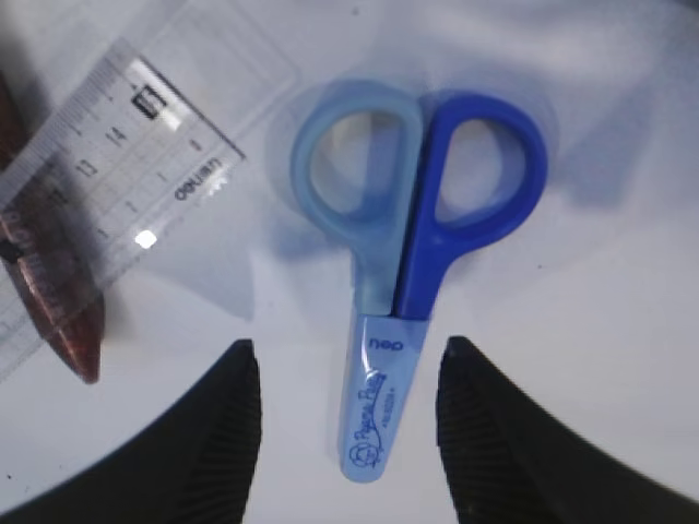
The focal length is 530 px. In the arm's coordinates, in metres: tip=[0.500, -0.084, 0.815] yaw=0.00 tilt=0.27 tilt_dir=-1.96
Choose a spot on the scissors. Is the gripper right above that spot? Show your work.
Scissors: pixel (406, 263)
Going straight down, the gripper lands at: (350, 310)
Error right in the image ≈ 0.013 m
Error up in the image ≈ 0.015 m
Image right, in the arm's axes = (cos(yaw), sin(yaw)) = (cos(0.00), sin(0.00)) = (1.000, 0.000)
Image up, in the arm's axes = (-sin(yaw), cos(yaw)) = (0.000, 1.000)
Move = error right * image right + error up * image up = 0.013 * (1.000, 0.000) + 0.015 * (0.000, 1.000) = (0.013, 0.015) m
Goal = tip + move = (0.500, -0.084) + (0.013, 0.015) = (0.513, -0.069) m
Length of the move = sqrt(0.013^2 + 0.015^2) = 0.01985 m
Lined up (within 0.02 m)? 0.01985 < 0.02, so yes
